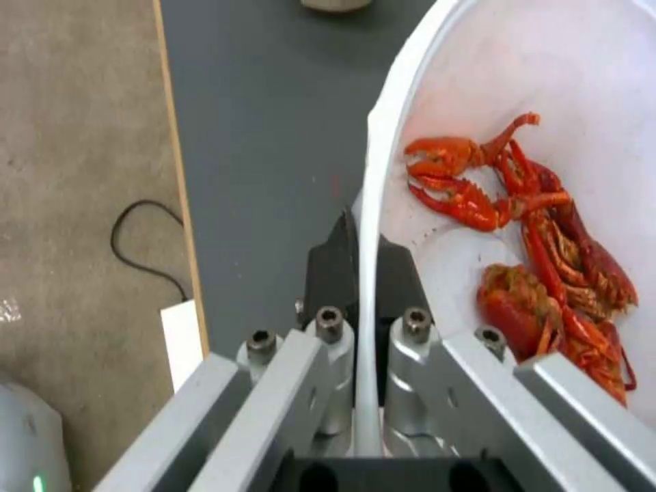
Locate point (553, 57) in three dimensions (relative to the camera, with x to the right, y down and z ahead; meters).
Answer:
(0.114, -0.072, 0.166)

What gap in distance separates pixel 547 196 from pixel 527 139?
28mm

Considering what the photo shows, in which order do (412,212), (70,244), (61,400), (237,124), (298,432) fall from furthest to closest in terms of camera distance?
1. (70,244)
2. (61,400)
3. (237,124)
4. (412,212)
5. (298,432)

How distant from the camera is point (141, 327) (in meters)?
0.933

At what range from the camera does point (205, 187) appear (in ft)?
0.874

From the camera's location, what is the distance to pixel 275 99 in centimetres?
31.4

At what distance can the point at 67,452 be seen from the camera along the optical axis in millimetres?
799

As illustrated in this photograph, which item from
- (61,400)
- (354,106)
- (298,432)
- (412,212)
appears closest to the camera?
(298,432)

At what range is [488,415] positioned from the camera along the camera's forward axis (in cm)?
6.6

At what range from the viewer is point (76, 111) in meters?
1.059

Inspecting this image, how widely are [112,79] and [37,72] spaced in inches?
8.11

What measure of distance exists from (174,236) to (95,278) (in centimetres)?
22.7

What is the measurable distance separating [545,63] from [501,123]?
0.096ft

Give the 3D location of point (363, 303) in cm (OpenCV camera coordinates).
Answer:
(1.0, 1.3, 9.7)

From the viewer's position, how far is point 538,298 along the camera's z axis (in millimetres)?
181

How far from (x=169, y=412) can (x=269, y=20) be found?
0.340 metres

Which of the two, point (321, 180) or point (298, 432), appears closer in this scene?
point (298, 432)

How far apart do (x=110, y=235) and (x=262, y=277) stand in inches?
36.95

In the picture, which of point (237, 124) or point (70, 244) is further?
point (70, 244)

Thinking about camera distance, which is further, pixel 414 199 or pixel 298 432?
pixel 414 199

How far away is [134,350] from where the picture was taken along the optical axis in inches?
35.89

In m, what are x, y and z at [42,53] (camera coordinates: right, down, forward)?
(-0.949, -0.475, 1.083)

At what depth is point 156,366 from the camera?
3.007 ft
